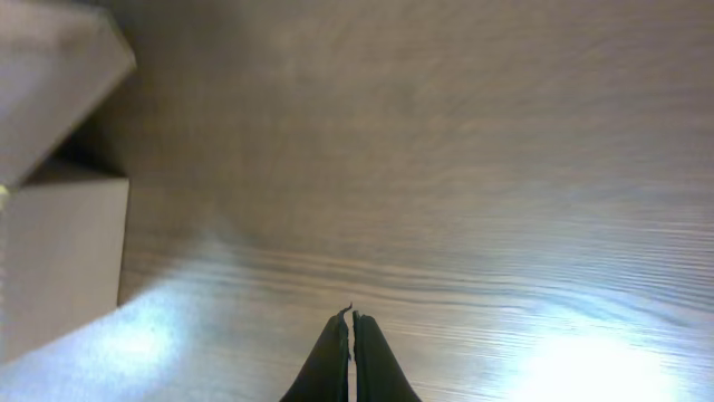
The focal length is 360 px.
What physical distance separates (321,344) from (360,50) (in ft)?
0.802

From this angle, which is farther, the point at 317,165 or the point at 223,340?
the point at 223,340

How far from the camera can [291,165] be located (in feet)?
0.971

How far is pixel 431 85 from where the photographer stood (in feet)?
0.868

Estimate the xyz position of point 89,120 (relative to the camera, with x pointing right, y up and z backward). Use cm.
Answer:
(-24.7, 7.4, -33.5)

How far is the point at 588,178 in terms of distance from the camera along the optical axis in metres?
0.249

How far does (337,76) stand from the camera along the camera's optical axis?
279mm

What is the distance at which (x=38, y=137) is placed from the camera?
0.901 ft

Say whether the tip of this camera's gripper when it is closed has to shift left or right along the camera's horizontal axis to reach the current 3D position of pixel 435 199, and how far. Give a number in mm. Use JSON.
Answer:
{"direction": "right", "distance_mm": 62}

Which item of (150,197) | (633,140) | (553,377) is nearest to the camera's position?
(633,140)

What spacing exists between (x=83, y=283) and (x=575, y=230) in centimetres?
39.5

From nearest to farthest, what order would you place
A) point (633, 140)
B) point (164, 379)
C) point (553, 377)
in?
1. point (633, 140)
2. point (553, 377)
3. point (164, 379)

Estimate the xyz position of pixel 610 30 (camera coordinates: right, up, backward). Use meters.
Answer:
(0.169, 0.111, -0.235)

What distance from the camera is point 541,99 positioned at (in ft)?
0.819

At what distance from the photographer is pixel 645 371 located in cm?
25.5

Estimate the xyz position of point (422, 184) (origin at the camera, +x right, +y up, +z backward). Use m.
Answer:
(0.052, 0.011, -0.275)

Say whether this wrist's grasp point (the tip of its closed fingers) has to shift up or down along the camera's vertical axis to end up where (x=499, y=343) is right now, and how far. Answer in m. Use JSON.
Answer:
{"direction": "down", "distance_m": 0.075}

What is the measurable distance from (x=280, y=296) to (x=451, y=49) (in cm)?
23.9

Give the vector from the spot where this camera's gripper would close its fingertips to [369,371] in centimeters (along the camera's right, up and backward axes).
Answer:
(0.3, 0.4, 3.0)

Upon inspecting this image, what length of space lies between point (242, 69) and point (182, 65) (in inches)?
2.25

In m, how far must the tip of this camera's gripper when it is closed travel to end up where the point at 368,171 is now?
0.197

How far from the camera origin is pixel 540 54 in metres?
0.246

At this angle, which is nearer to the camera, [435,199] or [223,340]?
[435,199]

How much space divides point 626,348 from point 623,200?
0.352 feet

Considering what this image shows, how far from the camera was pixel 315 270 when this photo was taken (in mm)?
303

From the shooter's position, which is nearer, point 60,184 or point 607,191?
point 607,191

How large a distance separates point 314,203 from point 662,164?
246mm
